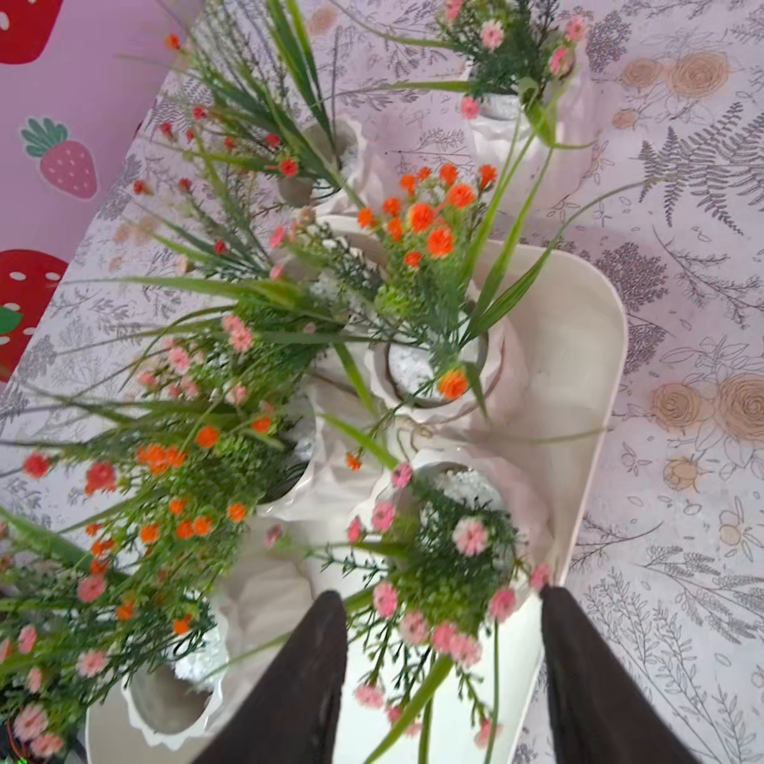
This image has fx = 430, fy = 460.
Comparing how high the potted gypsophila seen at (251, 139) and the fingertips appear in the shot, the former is higher.
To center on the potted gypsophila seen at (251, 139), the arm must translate left.
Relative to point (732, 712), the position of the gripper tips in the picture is higher.
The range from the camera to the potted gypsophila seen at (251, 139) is 10.8 inches.
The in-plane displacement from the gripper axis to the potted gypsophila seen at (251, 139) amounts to 4.9 inches to the left and 3.6 inches up.
